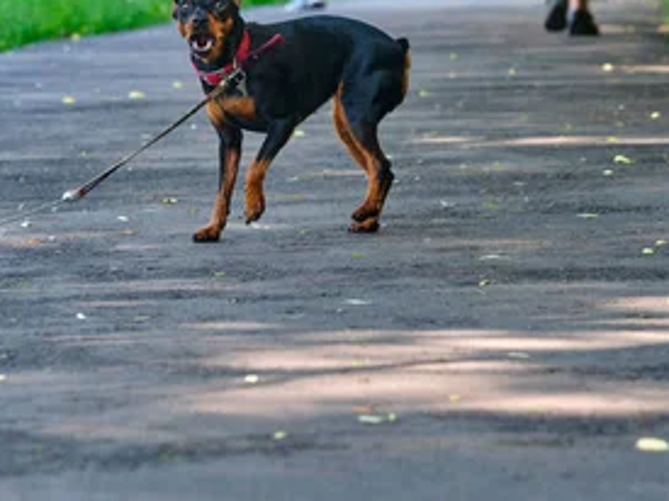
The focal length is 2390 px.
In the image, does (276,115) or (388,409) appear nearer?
(388,409)

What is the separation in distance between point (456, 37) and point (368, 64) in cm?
1273

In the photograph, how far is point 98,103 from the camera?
15.2 m

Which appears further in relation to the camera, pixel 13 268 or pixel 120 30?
pixel 120 30

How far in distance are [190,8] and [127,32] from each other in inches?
584

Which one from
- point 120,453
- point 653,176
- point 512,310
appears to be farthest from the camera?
point 653,176

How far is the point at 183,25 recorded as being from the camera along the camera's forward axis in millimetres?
8310

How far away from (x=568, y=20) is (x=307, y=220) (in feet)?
42.2

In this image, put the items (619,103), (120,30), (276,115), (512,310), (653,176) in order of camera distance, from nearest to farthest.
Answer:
(512,310), (276,115), (653,176), (619,103), (120,30)

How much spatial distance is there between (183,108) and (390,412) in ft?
30.3

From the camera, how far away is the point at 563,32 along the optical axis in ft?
71.5

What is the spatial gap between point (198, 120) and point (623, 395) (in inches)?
328

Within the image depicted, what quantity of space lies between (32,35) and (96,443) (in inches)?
690

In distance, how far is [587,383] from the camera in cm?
605

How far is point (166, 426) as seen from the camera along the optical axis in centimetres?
559

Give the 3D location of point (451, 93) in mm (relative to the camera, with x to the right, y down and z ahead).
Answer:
(752, -1010, 15415)

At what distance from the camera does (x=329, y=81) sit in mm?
8805

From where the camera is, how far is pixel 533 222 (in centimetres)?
930

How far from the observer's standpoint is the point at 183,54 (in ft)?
64.1

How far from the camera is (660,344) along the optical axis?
21.7 feet

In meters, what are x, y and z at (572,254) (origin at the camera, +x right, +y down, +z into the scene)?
(0.84, 0.01, 8.43)

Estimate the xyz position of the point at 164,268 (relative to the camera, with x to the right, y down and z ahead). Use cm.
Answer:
(-59, 6, 824)

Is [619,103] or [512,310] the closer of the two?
[512,310]
